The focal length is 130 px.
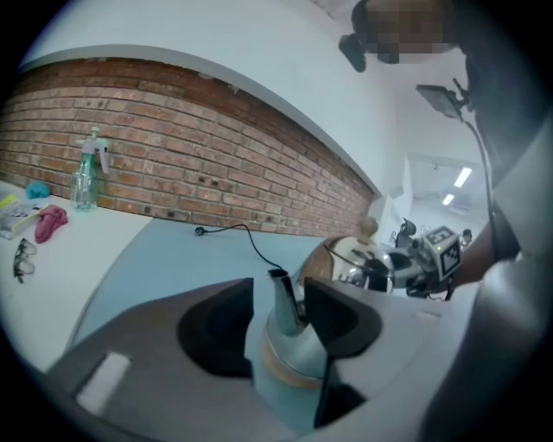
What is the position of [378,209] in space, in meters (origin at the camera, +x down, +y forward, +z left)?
(-0.144, 1.466, -1.349)

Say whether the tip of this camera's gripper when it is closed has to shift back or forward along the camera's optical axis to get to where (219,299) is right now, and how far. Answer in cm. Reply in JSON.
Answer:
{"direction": "back", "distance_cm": 4.9}

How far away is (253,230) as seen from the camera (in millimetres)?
714

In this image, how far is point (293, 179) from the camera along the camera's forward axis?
75.4 centimetres

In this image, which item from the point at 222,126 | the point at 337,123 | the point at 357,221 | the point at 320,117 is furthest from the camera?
the point at 357,221

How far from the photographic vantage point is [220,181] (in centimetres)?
54.9

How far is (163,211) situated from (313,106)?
0.856m

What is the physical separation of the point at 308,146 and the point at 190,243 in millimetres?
801

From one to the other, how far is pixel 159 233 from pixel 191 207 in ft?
0.607

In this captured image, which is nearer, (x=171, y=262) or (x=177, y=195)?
(x=171, y=262)

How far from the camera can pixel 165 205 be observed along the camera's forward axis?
449 mm

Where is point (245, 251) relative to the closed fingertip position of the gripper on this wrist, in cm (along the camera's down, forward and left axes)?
(6.4, 36.3, 12.2)

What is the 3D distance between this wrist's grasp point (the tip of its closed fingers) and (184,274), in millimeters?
284

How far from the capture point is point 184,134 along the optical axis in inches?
15.95

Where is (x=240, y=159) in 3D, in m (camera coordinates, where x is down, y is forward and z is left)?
(-0.284, 0.564, 0.166)

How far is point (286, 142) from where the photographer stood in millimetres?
656

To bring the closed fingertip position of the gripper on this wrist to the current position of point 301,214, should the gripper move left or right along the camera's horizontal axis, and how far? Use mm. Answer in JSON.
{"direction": "right", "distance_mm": 159}

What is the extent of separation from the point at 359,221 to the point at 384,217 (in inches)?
18.69

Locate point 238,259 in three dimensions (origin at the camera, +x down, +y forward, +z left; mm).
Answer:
(129, 410, 125)

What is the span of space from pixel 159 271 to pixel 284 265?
0.383m

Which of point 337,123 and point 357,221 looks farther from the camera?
point 357,221

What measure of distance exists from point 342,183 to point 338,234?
1.663 feet

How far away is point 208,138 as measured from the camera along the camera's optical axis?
463mm

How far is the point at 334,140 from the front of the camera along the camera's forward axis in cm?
66.4

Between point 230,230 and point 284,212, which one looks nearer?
point 230,230

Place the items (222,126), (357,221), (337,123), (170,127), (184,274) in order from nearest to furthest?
(184,274) < (170,127) < (222,126) < (337,123) < (357,221)

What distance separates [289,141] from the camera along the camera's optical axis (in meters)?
0.661
